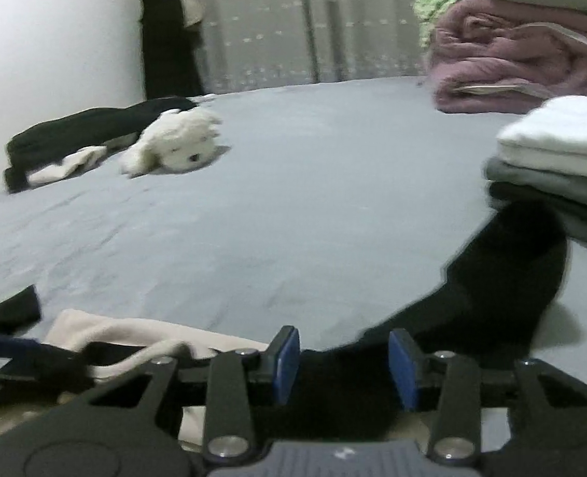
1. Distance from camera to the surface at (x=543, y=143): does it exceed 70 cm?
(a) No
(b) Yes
a
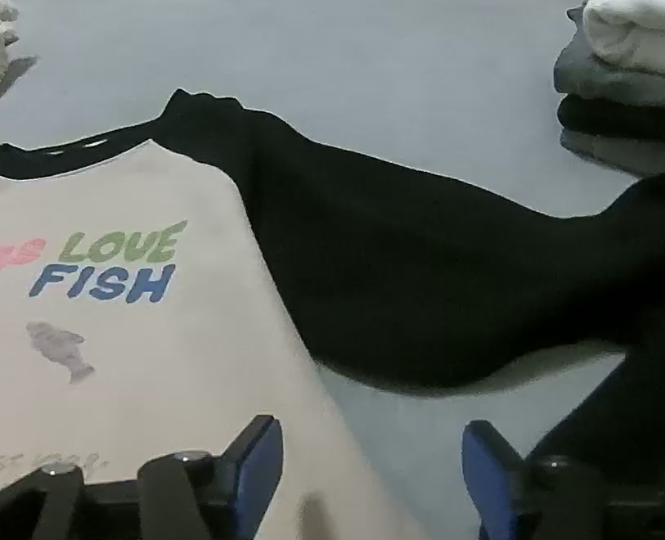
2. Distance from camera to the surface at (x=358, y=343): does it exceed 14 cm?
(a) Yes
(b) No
a
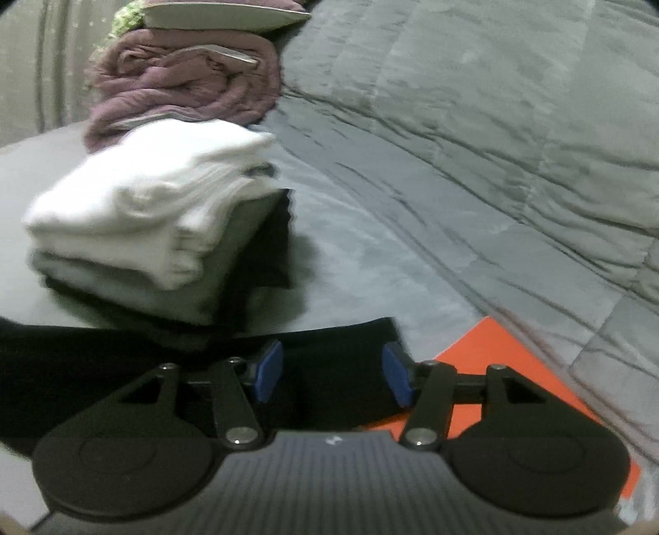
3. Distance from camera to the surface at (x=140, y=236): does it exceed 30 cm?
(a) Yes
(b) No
b
